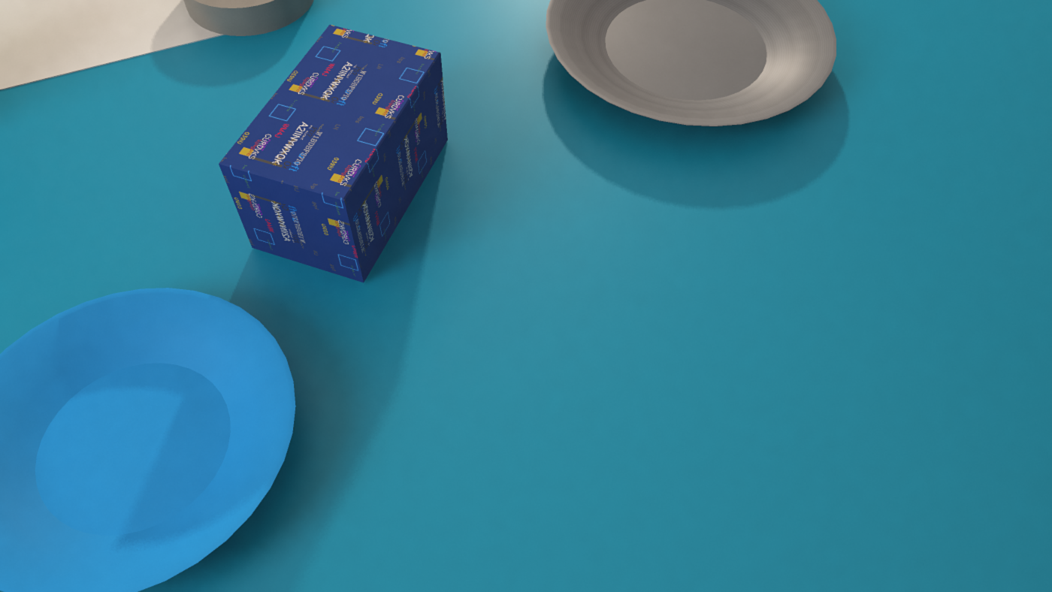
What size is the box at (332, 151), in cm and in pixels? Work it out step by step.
Real size ≈ 14.7 cm
Edge pixels: (272, 254), (397, 42)
Size in pixels = sqrt((397 - 272)^2 + (254 - 42)^2) = 246 px
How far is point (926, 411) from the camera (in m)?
0.449
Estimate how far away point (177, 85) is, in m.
0.588
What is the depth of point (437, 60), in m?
0.500
